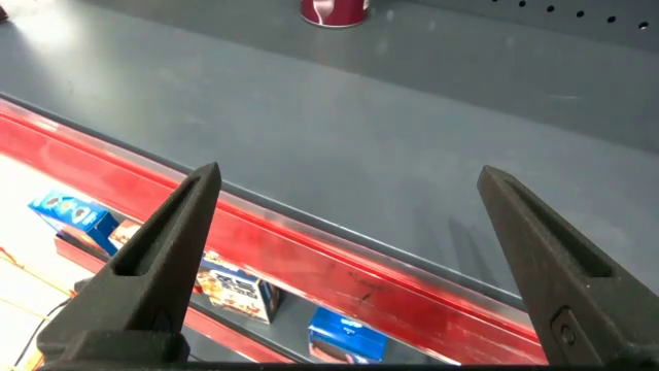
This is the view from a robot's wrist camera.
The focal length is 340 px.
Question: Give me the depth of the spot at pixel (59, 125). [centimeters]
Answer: 20.2 centimeters

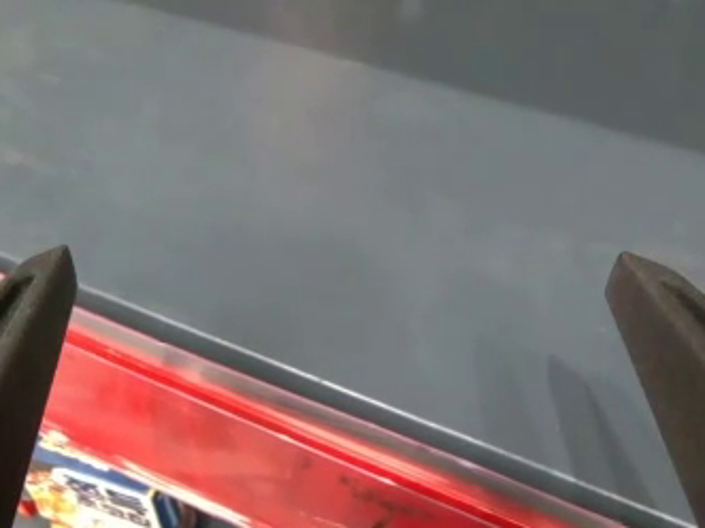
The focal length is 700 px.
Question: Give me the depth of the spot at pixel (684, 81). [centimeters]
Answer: 25.6 centimeters

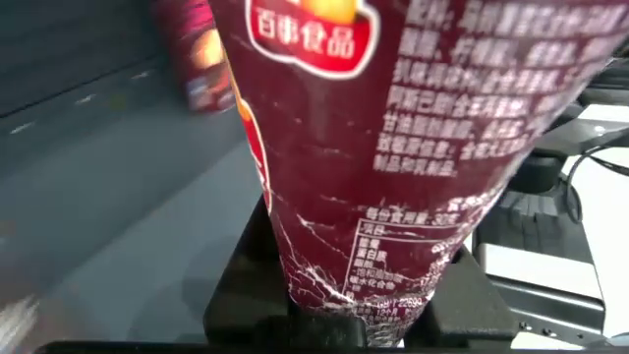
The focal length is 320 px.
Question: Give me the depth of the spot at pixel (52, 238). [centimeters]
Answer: 26.8 centimeters

